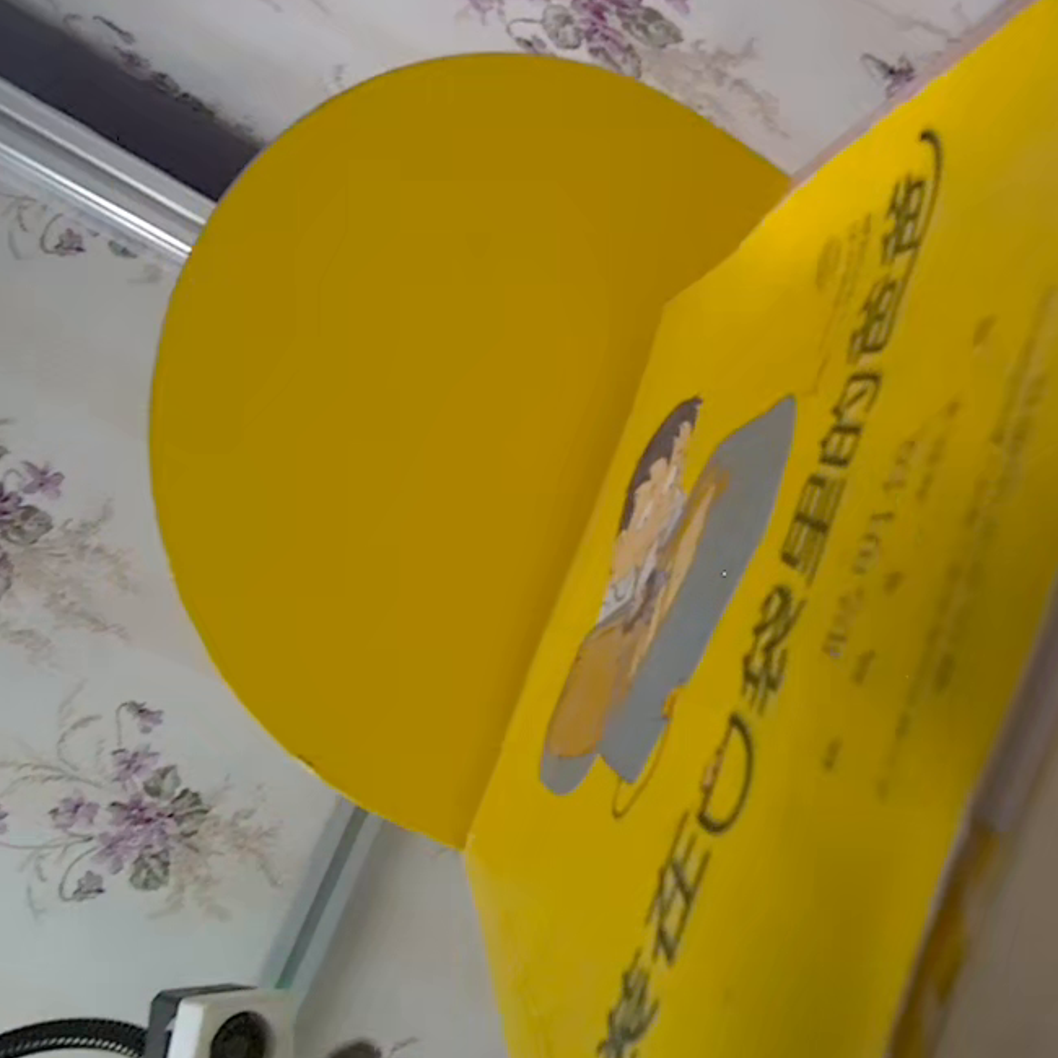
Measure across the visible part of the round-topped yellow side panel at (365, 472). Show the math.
Real size ~ 18.0 cm
Endpoints: (249, 710), (567, 61)
Apparent size = sqrt((567 - 249)**2 + (710 - 61)**2) = 723 px
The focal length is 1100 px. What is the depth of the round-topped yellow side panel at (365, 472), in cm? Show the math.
Distance = focal length * real size / apparent size = 1100 * 18.0 / 723 = 27.4 cm
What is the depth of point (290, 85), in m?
0.64
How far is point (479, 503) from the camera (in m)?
0.28
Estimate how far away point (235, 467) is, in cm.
26.4
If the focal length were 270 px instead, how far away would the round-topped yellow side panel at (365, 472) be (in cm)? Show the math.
Distance = focal length * real size / apparent size = 270 * 18.0 / 723 = 6.7 cm
